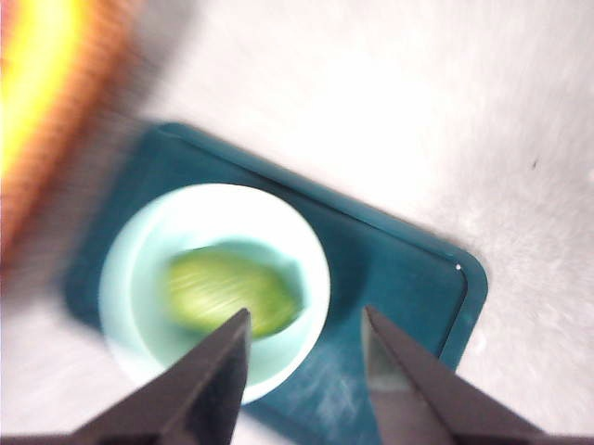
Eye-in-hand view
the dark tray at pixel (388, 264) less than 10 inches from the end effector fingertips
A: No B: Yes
B: Yes
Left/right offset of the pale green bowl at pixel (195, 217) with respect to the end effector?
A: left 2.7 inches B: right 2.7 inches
A: left 2.7 inches
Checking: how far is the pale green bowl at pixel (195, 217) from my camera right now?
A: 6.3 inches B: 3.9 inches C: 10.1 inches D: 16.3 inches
C: 10.1 inches
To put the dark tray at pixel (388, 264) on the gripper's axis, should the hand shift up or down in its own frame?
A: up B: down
B: down
